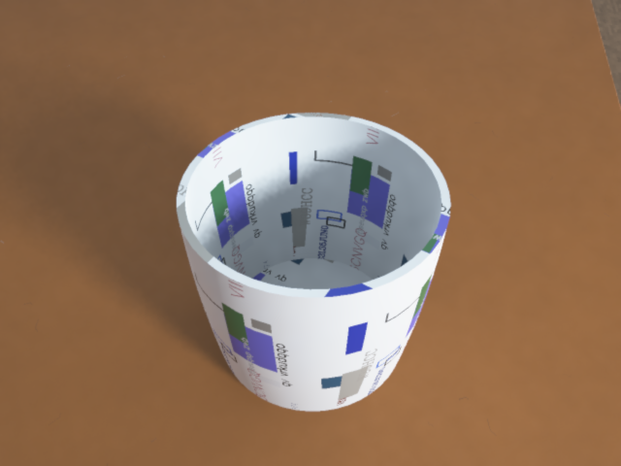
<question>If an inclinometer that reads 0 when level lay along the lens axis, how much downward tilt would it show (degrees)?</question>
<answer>46</answer>
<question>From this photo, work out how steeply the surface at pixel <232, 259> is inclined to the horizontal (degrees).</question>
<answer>84</answer>
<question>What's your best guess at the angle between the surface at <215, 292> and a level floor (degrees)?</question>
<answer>89</answer>
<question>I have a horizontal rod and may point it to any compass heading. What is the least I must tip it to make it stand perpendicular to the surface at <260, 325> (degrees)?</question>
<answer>1</answer>
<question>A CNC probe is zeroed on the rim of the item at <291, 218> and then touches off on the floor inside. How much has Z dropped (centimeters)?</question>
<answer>11.2</answer>
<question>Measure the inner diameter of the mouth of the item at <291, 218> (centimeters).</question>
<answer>12.2</answer>
